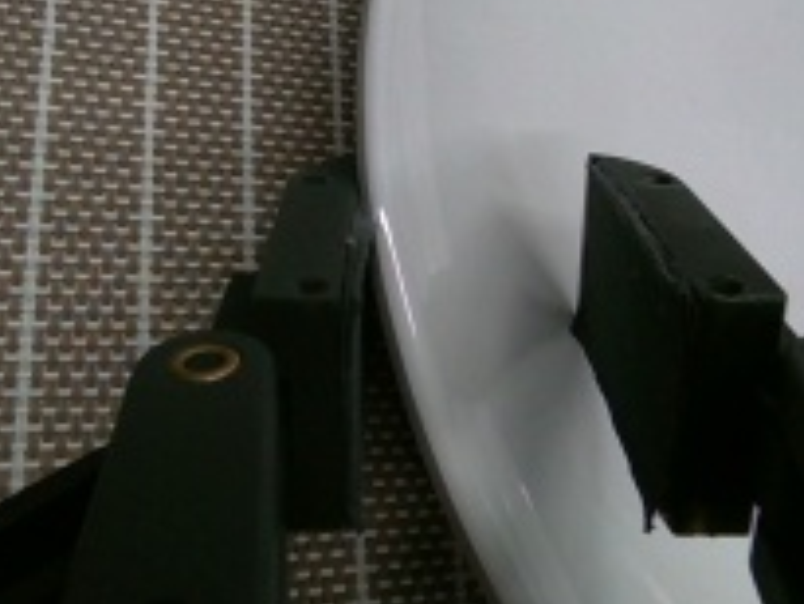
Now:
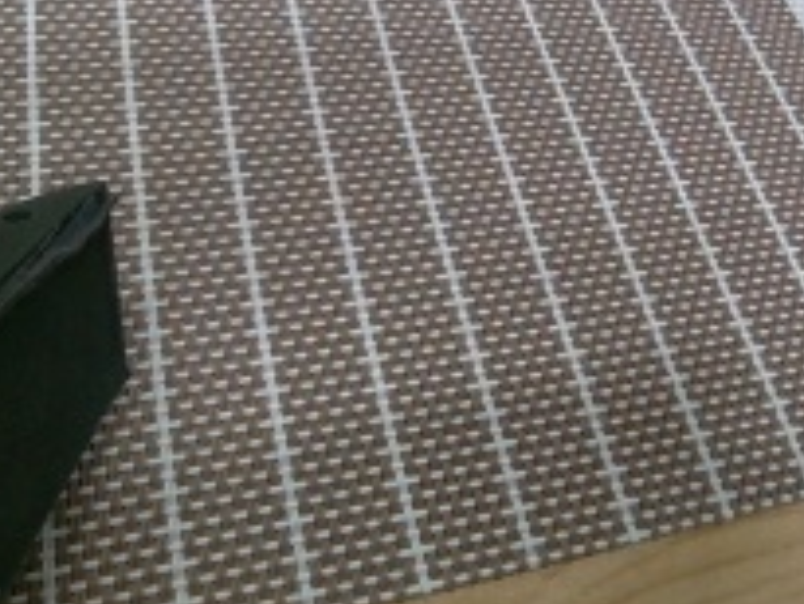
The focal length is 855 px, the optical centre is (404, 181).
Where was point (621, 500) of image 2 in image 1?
out of view
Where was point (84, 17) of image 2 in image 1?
out of view
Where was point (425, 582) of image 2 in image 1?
out of view
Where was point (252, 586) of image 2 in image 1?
out of view
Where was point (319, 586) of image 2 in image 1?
out of view
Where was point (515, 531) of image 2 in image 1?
out of view
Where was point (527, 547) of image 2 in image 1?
out of view
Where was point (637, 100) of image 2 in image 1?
out of view
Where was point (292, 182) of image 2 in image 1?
out of view
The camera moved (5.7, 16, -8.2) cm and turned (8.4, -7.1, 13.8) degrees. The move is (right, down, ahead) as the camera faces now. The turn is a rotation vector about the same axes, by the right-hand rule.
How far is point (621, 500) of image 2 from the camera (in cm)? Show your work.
Same point in image 1: out of view, so can't triangulate
Depth by eye ≈ 10.1 cm
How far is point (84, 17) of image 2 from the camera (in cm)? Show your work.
Same point in image 1: out of view, so can't triangulate
Depth by eye ≈ 12.5 cm
